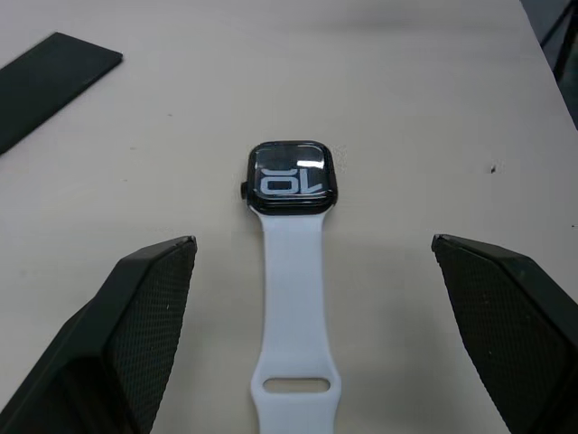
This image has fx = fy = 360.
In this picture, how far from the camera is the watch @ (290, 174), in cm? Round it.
Somewhere near 14 cm.

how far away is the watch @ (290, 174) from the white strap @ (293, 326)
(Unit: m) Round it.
approx 0.06 m

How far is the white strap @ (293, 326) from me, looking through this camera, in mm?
120 mm, roughly.

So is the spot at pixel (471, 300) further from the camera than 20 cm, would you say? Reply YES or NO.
NO

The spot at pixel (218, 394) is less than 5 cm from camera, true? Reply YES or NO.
NO

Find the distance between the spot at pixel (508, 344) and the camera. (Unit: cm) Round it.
About 7 cm from the camera.

